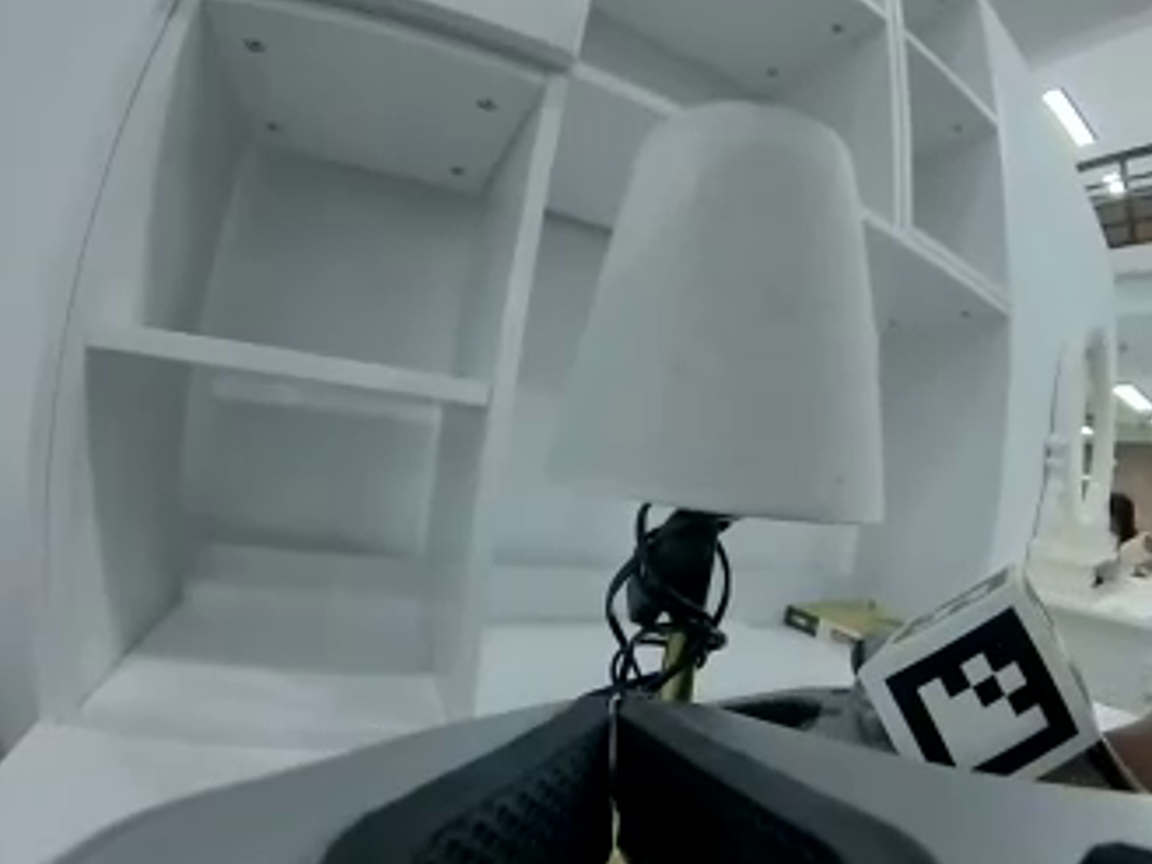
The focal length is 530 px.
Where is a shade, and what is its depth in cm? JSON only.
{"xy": [730, 327], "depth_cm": 17.6}
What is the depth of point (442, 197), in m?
0.536
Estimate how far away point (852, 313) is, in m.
0.188
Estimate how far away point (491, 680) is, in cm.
44.5
